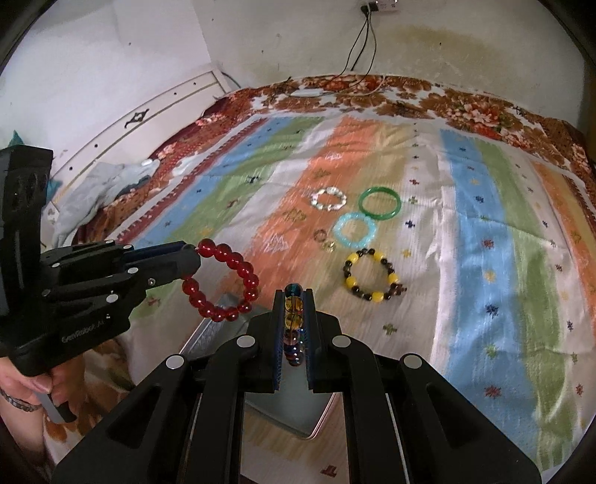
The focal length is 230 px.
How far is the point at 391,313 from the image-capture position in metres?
0.244

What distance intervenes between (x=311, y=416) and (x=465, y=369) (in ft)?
0.570

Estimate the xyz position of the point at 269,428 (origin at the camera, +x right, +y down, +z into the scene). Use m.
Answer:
(-0.028, 0.185, 0.174)

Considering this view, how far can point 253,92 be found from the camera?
0.982m

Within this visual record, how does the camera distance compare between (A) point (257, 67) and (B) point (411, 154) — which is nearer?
(B) point (411, 154)

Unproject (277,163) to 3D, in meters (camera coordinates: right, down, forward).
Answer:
(-0.047, -0.192, 0.520)

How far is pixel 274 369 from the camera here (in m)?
0.069

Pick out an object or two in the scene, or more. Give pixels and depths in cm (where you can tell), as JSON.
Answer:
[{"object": "red bead bracelet", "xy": [224, 283]}, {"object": "shallow metal tin", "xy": [287, 413], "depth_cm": 18.5}]

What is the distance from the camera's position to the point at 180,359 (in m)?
0.064

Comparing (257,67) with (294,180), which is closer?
(294,180)

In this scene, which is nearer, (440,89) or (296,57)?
(440,89)

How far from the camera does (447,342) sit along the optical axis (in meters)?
0.199

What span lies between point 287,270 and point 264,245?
0.062 metres

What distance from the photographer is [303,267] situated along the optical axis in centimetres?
31.6

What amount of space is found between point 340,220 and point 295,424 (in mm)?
292

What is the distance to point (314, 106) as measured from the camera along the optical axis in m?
0.785

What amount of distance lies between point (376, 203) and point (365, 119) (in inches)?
16.47

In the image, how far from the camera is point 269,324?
9.0cm
